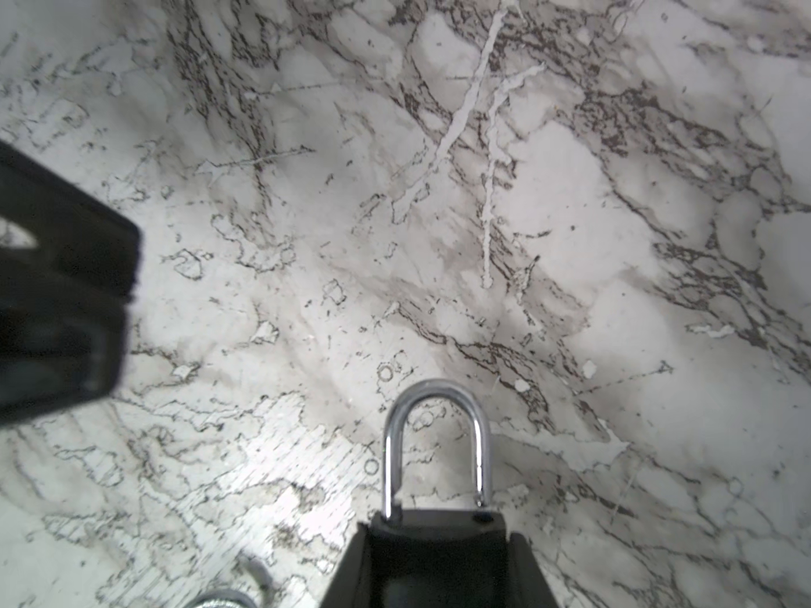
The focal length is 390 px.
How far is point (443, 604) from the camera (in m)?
0.085
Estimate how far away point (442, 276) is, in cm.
14.0
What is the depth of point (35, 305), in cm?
4.9
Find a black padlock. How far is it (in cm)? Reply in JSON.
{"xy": [438, 553], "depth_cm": 8.6}
